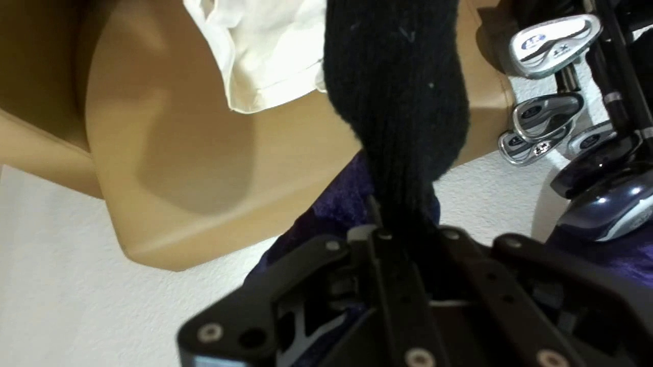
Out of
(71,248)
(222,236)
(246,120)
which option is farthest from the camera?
(71,248)

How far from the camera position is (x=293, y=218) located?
0.56 meters

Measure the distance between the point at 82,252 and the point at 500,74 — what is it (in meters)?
0.83

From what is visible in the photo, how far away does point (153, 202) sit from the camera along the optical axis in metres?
0.53

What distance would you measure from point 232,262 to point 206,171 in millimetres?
203

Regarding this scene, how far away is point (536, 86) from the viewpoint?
0.47 metres

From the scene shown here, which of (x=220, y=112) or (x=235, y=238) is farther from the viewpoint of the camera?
(x=235, y=238)

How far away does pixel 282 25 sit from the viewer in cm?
43.5

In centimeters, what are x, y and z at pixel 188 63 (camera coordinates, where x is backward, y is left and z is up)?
(-53.2, 19.9, 17.2)

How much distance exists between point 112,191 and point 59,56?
221 mm

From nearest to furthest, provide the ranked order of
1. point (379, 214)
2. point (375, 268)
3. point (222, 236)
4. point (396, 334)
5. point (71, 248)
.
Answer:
point (396, 334)
point (375, 268)
point (379, 214)
point (222, 236)
point (71, 248)

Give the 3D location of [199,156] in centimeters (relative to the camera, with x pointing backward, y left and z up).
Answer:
(-51.9, 17.9, 4.0)

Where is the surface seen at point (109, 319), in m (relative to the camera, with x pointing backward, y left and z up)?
(-0.697, 0.406, -0.252)

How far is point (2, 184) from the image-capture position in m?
0.93

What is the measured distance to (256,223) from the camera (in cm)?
54.4

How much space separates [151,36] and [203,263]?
1.215 ft

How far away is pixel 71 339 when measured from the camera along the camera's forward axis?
710mm

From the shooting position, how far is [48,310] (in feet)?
2.46

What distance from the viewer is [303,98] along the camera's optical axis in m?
0.49

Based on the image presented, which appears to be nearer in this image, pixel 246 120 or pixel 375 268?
pixel 375 268

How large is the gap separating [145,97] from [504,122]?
49.3 centimetres

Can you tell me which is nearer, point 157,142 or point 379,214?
point 379,214

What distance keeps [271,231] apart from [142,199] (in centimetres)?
19.2
